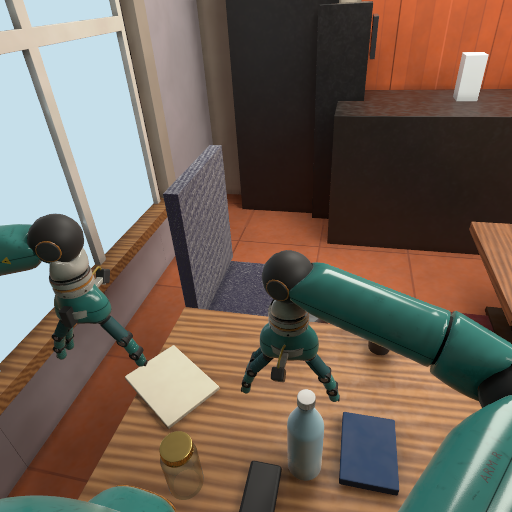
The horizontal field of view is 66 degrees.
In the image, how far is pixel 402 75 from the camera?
2.76 meters

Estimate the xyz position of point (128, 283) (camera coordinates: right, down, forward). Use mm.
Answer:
(-721, 155, 2235)

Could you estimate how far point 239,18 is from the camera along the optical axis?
101.45 inches

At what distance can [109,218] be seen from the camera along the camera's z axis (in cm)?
193.5

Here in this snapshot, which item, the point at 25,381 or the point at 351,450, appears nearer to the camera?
the point at 351,450

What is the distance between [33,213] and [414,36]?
2.56 metres

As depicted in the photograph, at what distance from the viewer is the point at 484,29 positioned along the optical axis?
251.6cm

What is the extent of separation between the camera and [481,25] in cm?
250.9

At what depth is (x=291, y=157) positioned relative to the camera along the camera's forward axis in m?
3.02

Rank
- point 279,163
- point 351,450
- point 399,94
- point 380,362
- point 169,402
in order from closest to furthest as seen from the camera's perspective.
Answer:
point 351,450, point 169,402, point 380,362, point 399,94, point 279,163

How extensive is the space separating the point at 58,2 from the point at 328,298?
1.66 metres

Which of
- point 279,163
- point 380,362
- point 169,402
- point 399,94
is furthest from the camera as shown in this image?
point 279,163

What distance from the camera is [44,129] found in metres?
1.48

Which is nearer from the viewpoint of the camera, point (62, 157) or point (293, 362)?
point (293, 362)

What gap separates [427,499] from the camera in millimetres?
313

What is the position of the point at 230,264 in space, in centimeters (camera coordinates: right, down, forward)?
(-11.6, 3.9, 179.3)

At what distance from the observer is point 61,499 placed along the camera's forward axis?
13.82 inches

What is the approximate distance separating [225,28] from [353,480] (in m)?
3.01

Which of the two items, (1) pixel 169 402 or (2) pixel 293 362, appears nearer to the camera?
(1) pixel 169 402

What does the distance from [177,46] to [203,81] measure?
1.638 ft

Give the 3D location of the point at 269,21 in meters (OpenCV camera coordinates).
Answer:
(0.087, -1.512, 2.548)

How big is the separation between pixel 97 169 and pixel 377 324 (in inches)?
65.89

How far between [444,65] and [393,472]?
9.032 feet
